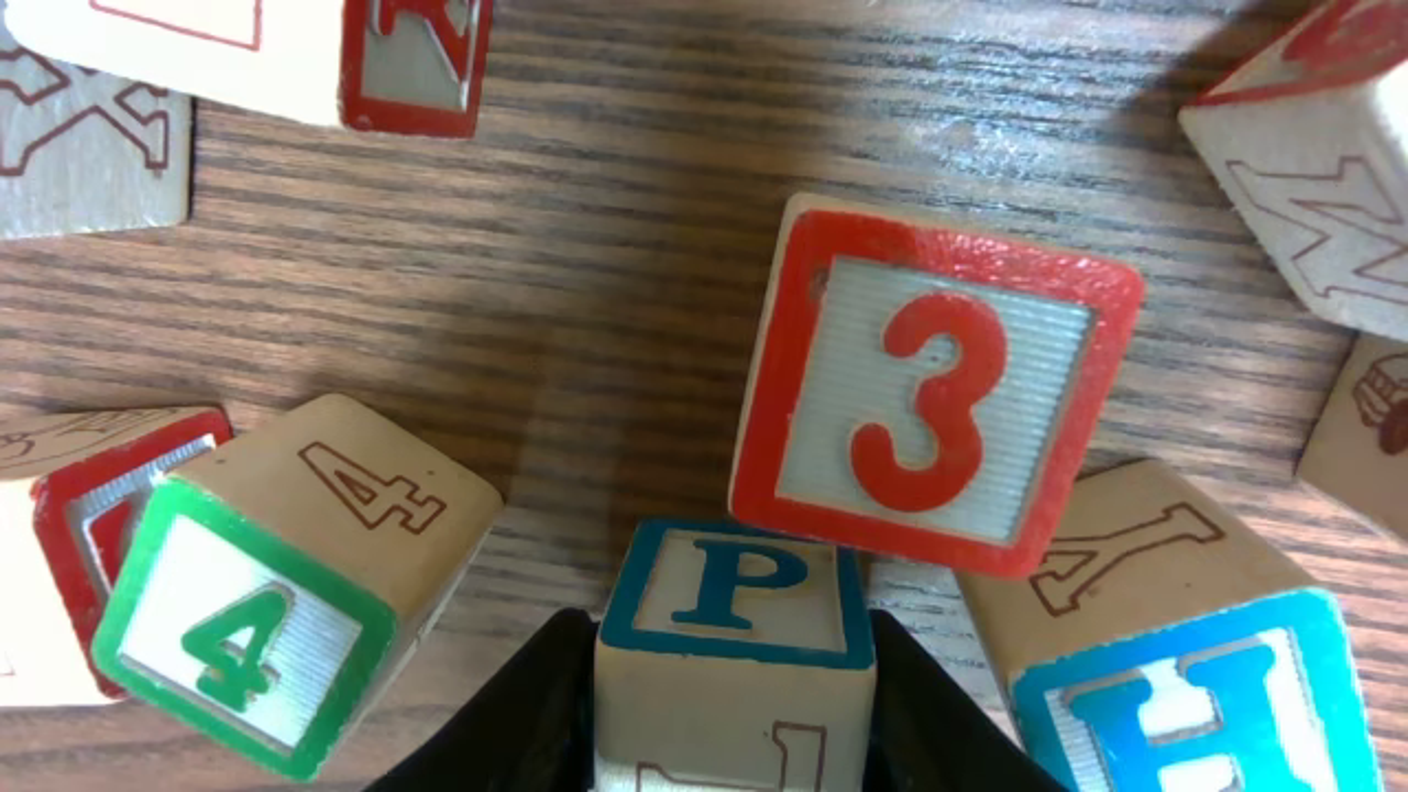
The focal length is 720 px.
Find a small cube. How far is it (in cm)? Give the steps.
Pixel: (735, 650)
Endpoints: (597, 655), (874, 655)
Size in the image = 874 − 597 = 277 px
Real size ≈ 2.9 cm
Distance = focal length × real size ÷ size in the image = 720 × 2.9 ÷ 277 = 7.5 cm
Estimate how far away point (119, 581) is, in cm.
7.8
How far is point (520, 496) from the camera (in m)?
0.104
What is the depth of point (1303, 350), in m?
0.086
